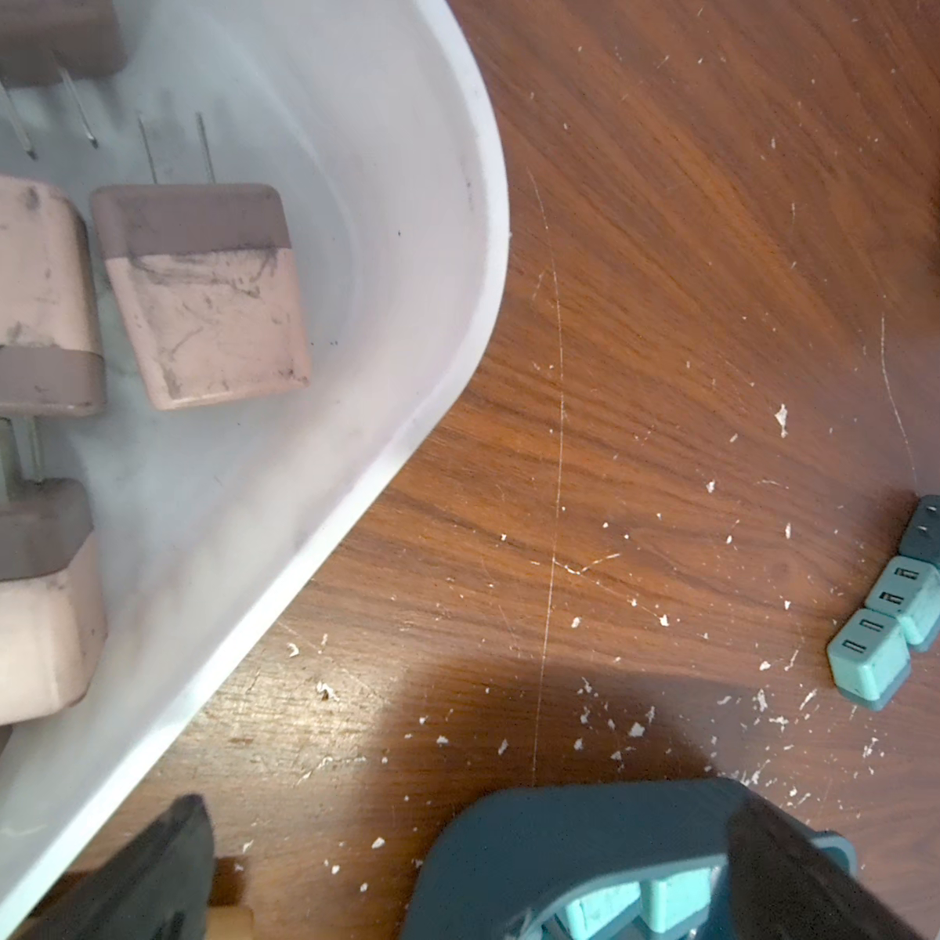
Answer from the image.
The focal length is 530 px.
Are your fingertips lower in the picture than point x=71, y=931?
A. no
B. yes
A

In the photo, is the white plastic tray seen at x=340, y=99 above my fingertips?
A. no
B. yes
B

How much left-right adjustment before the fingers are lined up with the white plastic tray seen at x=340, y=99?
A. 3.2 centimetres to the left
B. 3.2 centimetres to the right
A

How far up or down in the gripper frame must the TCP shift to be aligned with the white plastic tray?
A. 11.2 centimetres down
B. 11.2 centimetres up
B

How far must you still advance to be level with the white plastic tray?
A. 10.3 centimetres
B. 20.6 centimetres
A

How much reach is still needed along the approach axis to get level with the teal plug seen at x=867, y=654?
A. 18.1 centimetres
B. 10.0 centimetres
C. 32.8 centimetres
A

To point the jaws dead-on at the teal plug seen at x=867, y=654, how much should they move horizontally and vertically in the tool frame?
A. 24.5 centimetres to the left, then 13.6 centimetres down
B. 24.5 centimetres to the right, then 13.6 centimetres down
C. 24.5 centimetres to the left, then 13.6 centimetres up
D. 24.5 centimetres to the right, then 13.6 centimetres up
B

